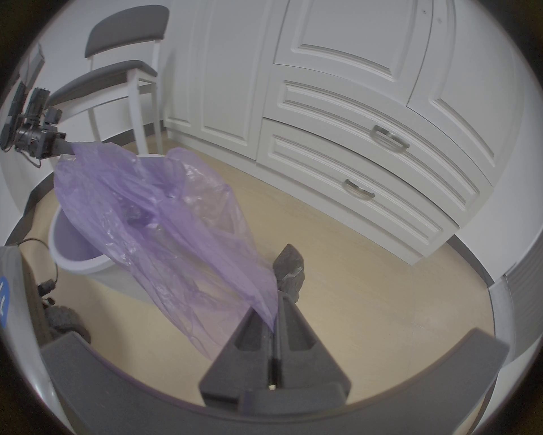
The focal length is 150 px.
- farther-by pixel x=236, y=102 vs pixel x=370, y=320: 157 millimetres
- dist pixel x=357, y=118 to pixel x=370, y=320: 545 millimetres
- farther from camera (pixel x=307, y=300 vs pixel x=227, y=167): pixel x=227, y=167
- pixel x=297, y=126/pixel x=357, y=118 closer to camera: pixel x=357, y=118
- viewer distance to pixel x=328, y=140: 391 millimetres
